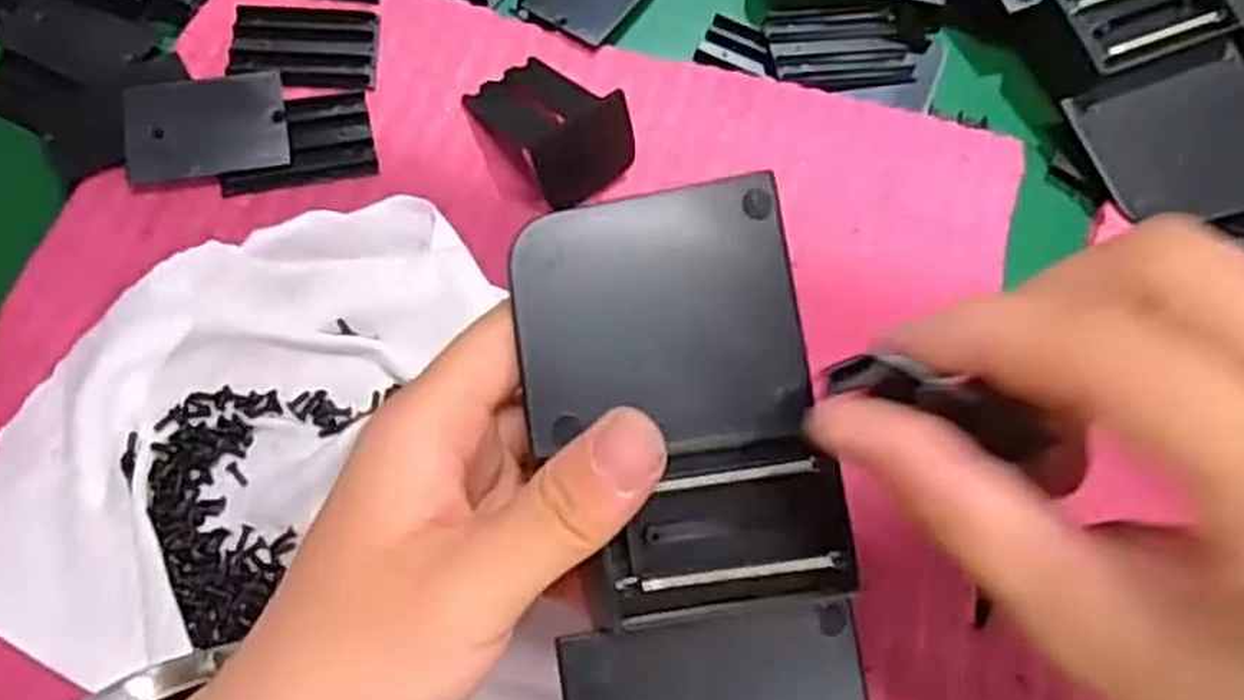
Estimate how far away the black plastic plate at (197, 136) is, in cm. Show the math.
Edges: (123, 139), (285, 120)
Actual size ≈ 5.7 cm
Size in pixels = √((285 − 123)² + (139 − 120)²) = 163 px
Focal length ≈ 970 px
Depth = focal length × actual size ÷ size in pixels = 970 × 5.7 ÷ 163 = 33.9 cm
